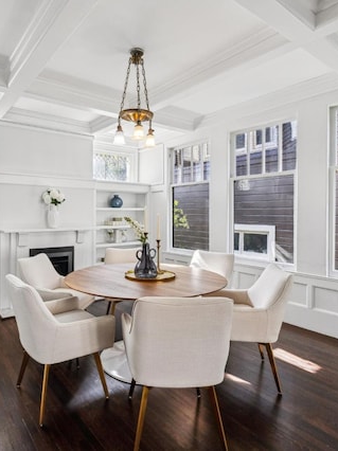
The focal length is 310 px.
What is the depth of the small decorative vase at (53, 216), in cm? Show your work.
Edges: (52, 204), (52, 228)
True size ≈ 34.8 cm
Size in the image = 228 - 204 = 24 px
Distance from the camera = focal length · true size / size in the image = 310 · 34.8 / 24 = 449.5 cm
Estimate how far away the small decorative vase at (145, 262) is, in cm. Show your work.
Edges: (146, 242), (146, 279)
True size ≈ 32.5 cm
Size in the image = 279 - 242 = 37 px
Distance from the camera = focal length · true size / size in the image = 310 · 32.5 / 37 = 272.3 cm
